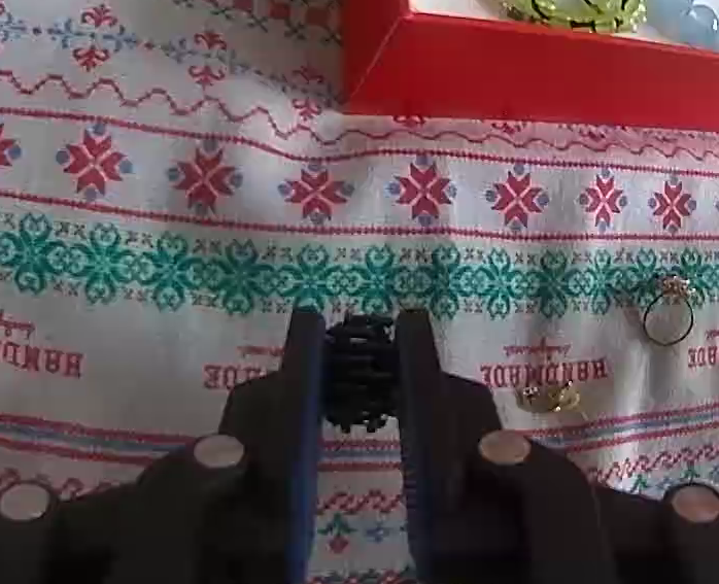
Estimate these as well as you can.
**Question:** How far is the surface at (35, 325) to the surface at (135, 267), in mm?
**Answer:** Approximately 28 millimeters.

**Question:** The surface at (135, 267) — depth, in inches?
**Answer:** Somewhere near 5.7 inches.

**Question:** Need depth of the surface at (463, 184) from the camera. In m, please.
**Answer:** The camera is 0.167 meters from the surface at (463, 184).

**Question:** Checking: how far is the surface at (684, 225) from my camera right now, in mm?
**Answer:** Somewhere near 184 millimeters.

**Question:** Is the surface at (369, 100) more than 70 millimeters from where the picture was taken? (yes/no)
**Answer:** yes

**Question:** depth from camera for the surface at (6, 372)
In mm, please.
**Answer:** Close to 132 millimeters.

